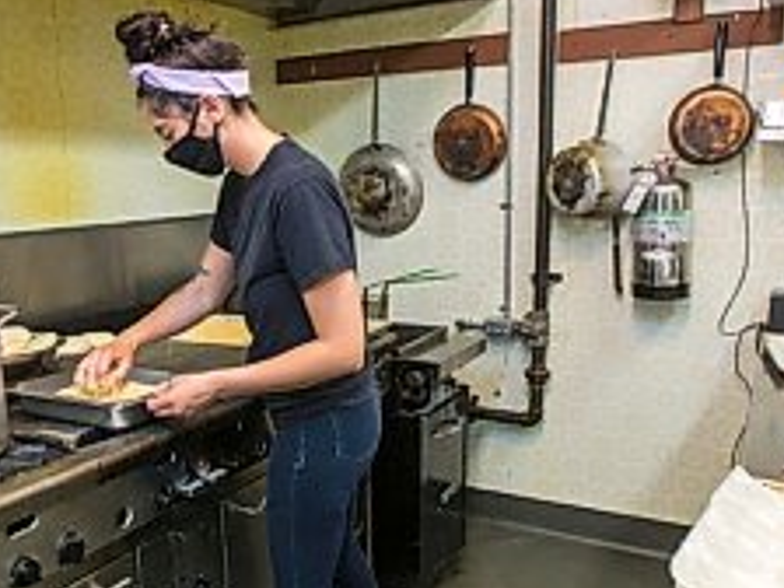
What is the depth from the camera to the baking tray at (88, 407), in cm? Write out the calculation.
Edge pixels: (8, 390), (165, 381)
True span parallel to the image plane ≈ 30.8 cm
Span in pixels = √((165 - 8)² + (390 - 381)²) = 157 px
Focal length ≈ 830 px
Depth = focal length × true span / span in pixels = 830 × 30.8 / 157 = 162.8 cm
